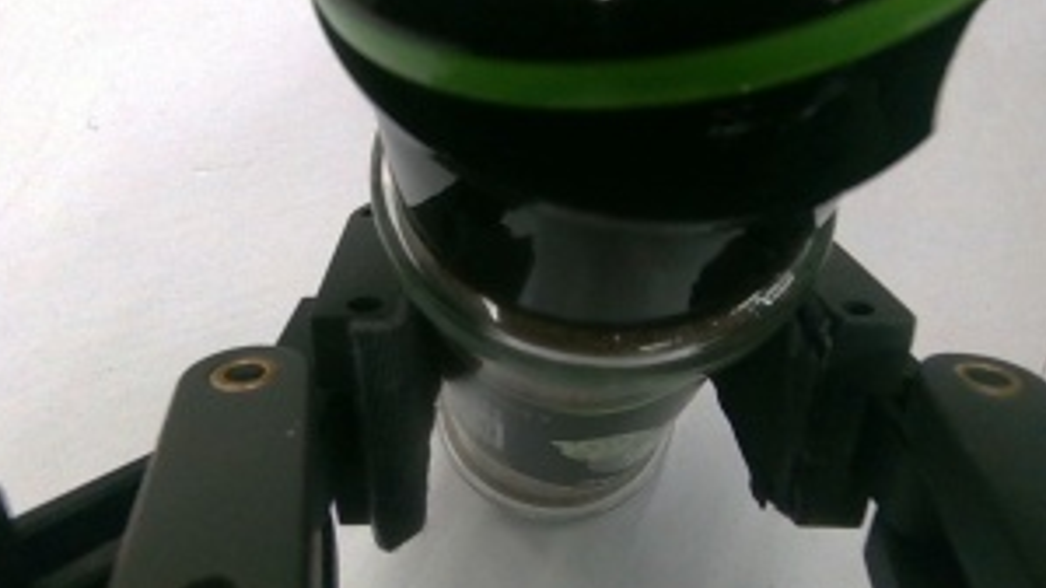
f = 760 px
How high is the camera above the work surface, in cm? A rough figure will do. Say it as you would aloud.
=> thirteen centimetres
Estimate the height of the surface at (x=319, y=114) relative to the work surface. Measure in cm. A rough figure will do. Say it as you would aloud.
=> zero centimetres
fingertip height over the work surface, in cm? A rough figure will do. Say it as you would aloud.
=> four centimetres
